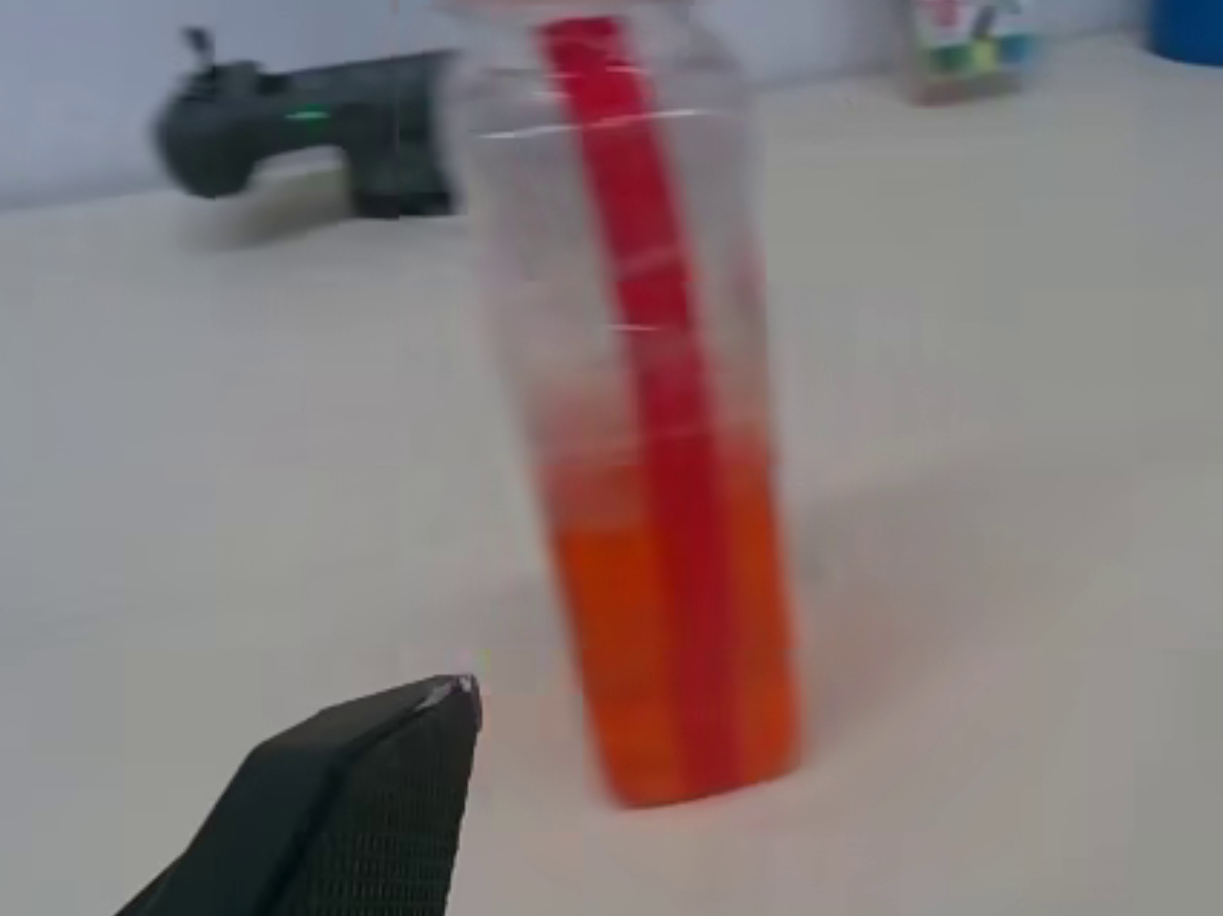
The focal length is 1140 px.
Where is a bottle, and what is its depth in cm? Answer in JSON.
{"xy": [589, 101], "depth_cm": 14.8}
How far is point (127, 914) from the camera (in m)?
0.065
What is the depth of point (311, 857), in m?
0.068
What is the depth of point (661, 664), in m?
0.199
